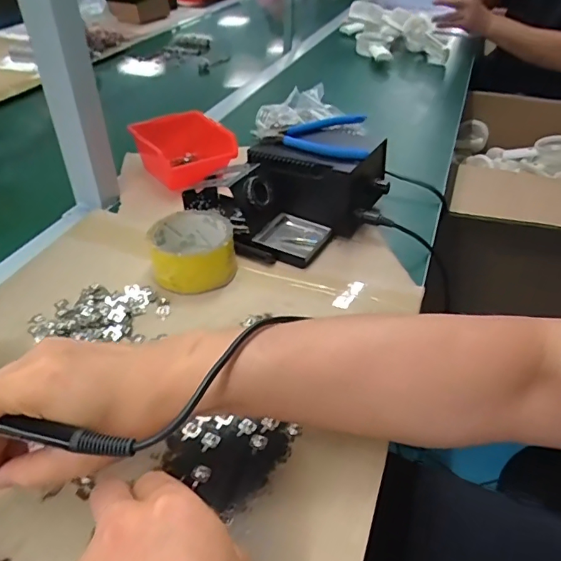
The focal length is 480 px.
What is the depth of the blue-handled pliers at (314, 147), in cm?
59.3
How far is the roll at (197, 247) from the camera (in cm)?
50.8
